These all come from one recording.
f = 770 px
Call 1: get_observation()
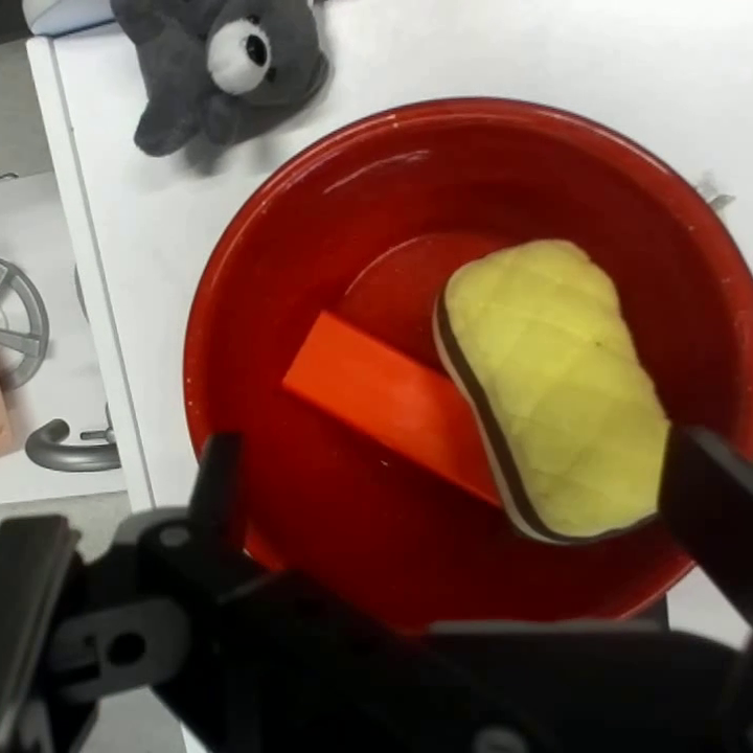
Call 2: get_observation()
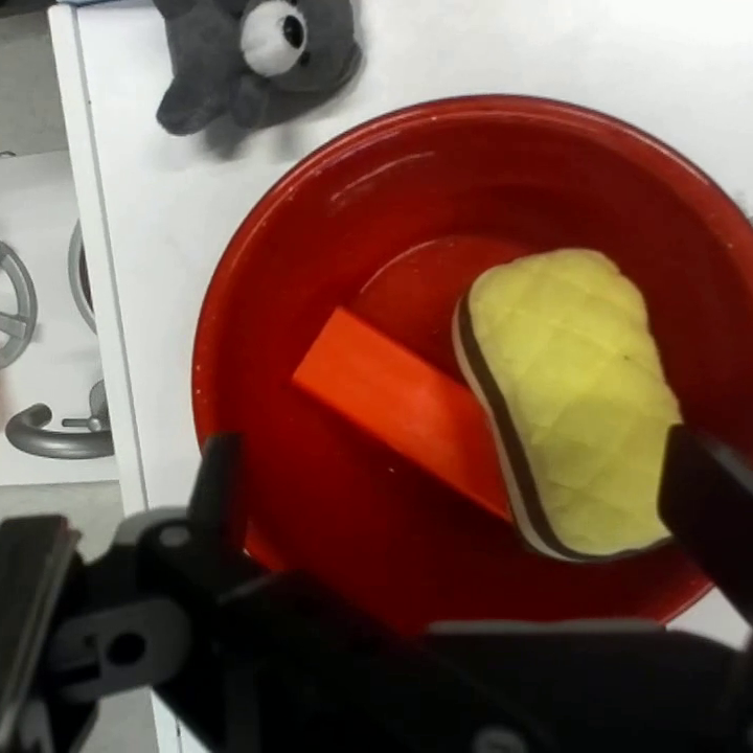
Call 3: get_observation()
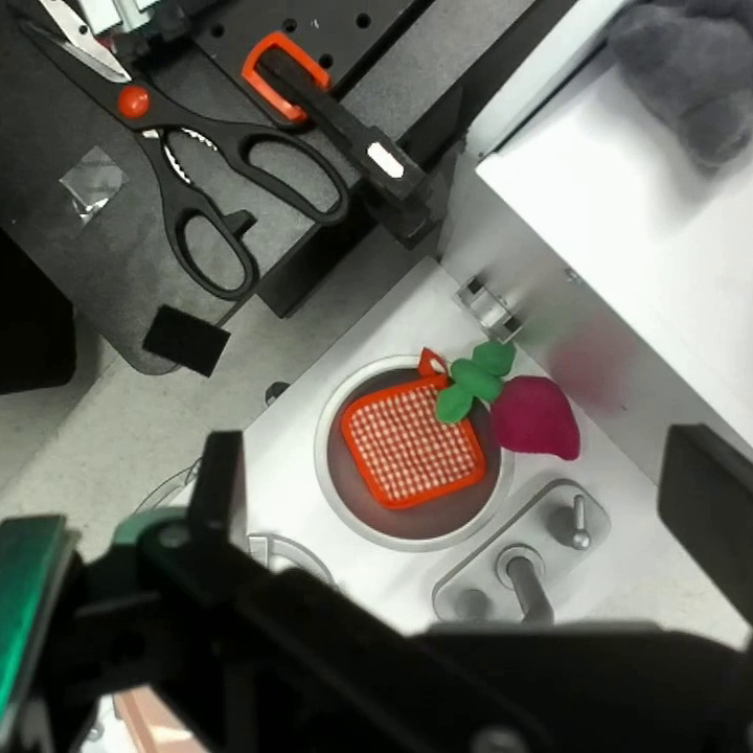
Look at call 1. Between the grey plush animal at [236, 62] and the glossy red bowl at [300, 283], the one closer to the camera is the grey plush animal.
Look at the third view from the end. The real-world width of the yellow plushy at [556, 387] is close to 5 cm.
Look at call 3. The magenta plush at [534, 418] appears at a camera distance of 59 cm.
